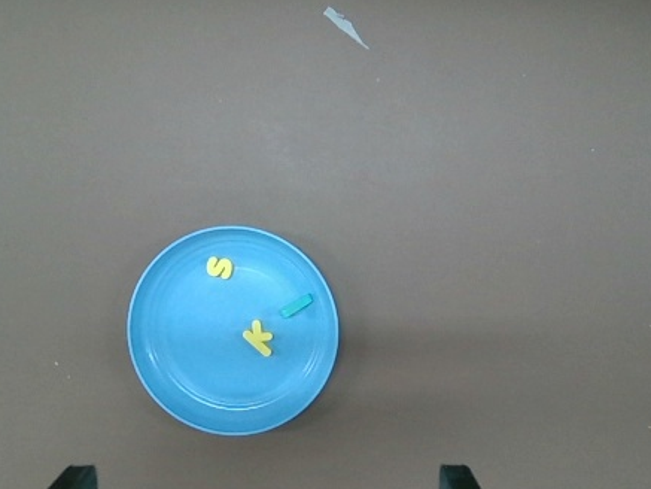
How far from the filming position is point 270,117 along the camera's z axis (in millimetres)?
551

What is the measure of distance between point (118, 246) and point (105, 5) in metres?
0.230

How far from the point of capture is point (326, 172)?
0.554 meters

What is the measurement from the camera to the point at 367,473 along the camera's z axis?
0.563 metres

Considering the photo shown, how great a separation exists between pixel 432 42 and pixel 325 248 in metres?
0.218

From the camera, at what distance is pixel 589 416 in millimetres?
563

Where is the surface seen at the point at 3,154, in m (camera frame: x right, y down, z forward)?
(-0.313, -0.088, 0.550)

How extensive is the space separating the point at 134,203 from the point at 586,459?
1.660 ft

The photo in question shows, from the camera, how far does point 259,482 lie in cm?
56.3

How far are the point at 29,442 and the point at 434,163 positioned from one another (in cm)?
48.5

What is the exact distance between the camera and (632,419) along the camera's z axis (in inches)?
22.19

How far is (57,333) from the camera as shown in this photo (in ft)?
1.826

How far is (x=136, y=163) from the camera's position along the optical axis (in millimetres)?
551

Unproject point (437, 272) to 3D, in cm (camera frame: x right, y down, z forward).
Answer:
(10.7, 2.7, 55.7)

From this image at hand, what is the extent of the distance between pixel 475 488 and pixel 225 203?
0.450 m

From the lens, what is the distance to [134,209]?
0.553 meters

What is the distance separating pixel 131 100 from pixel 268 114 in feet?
0.434

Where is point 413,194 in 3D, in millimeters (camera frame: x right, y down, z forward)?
(83, -47, 555)
